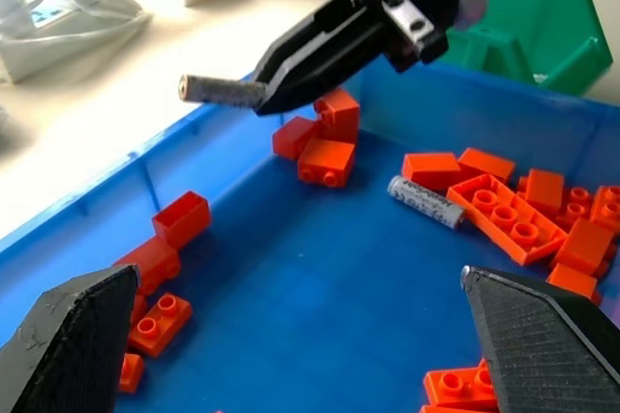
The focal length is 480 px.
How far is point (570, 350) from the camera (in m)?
0.068
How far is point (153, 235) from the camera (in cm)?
25.1
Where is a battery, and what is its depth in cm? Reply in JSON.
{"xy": [431, 204], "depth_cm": 25.8}
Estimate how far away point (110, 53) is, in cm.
45.0
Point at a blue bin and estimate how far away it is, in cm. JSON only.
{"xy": [326, 298], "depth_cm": 23.3}
